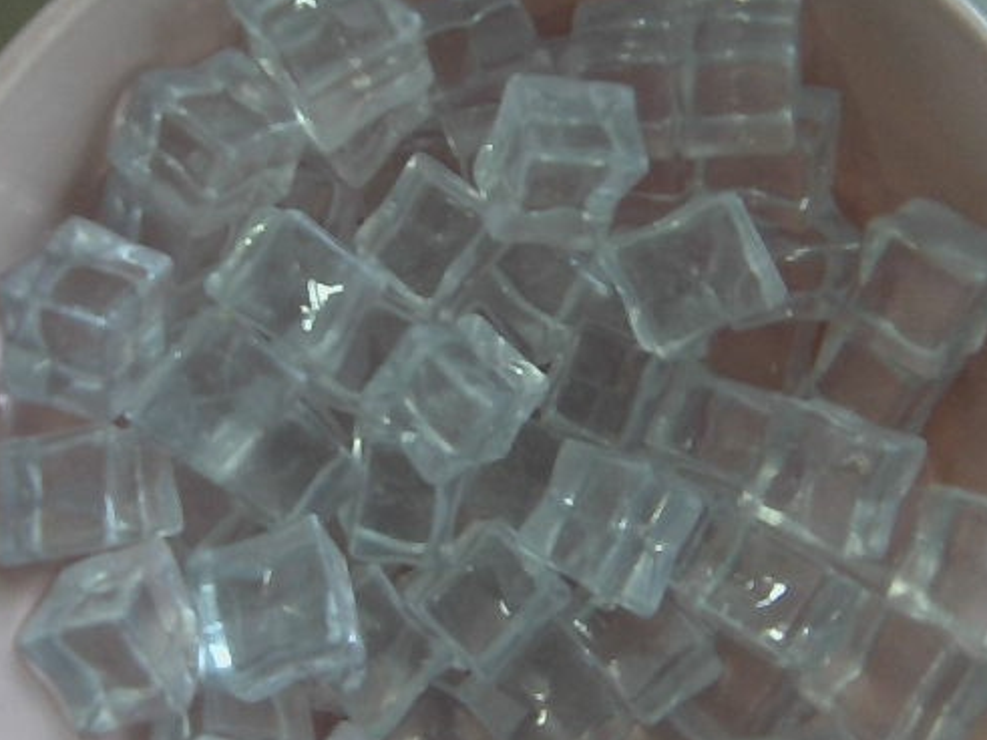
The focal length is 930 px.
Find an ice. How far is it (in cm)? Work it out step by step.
Pixel: (107, 640)
Edge pixels: (86, 560), (134, 720)
Apparent span = √((134 − 86)² + (720 − 560)²) = 167 px
Physical span ≈ 2.8 cm
Depth = focal length × physical span ÷ apparent span = 930 × 2.8 ÷ 167 = 15.6 cm
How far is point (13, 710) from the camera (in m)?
0.146
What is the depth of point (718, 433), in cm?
17.9
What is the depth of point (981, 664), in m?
0.165
